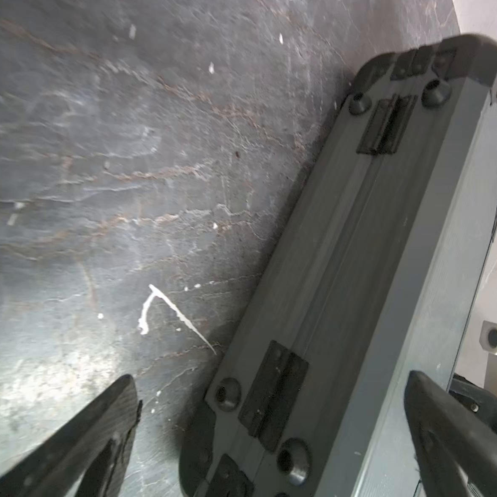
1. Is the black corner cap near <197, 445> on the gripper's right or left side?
Left!
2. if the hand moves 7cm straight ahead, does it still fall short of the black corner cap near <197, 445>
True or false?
False.
